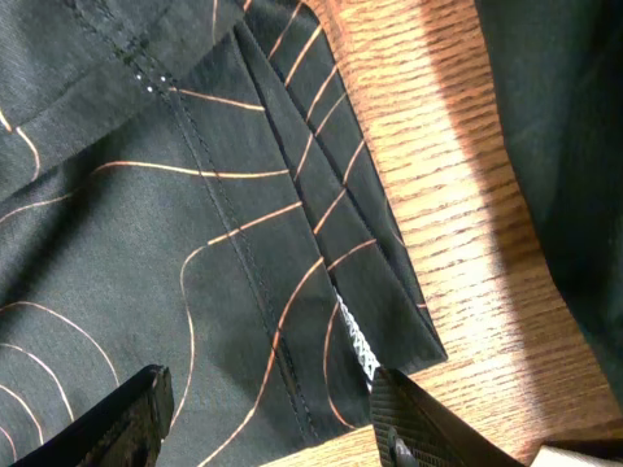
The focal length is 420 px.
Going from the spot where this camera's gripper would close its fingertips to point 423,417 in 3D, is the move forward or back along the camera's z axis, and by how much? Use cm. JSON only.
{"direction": "back", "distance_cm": 2.4}

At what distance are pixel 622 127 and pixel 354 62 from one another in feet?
0.180

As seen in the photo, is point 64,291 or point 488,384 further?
point 488,384

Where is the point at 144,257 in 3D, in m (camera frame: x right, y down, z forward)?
(-0.041, 0.006, 0.101)

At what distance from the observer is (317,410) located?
118 millimetres

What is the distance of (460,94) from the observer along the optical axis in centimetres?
10.3

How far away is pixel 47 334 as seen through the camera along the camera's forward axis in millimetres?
104

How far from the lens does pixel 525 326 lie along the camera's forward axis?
120 millimetres

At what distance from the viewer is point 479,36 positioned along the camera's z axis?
10.0cm

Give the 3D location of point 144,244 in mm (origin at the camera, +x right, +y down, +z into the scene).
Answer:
(-41, 3, 100)

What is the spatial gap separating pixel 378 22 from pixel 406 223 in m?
0.048

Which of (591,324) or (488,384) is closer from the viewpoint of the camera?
(591,324)

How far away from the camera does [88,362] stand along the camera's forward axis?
107mm

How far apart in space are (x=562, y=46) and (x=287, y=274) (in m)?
0.075

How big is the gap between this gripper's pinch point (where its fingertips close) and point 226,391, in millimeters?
26

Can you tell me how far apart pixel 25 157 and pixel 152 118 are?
0.032 meters

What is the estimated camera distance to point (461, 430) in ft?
0.218

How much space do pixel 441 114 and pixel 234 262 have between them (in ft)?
0.204

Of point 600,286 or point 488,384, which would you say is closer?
point 600,286

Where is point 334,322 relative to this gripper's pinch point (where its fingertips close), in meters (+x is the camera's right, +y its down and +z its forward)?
(0.015, -0.011, 0.017)

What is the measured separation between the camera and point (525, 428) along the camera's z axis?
0.129m

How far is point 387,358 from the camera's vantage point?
0.386ft

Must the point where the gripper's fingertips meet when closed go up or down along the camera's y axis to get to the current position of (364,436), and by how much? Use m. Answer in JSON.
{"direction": "down", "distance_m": 0.025}

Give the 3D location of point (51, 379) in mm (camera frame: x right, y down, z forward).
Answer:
(-71, 40, 108)

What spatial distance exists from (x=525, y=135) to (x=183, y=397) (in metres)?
0.107
